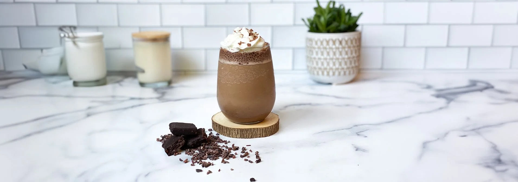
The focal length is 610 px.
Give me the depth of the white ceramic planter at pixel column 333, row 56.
1.174 m.
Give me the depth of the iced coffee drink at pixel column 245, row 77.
0.879 m.
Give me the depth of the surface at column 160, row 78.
1.183 m.
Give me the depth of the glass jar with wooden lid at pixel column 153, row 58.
1.160 m.
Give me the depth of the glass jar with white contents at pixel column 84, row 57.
1.156 m.
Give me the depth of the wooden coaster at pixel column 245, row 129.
0.893 m.
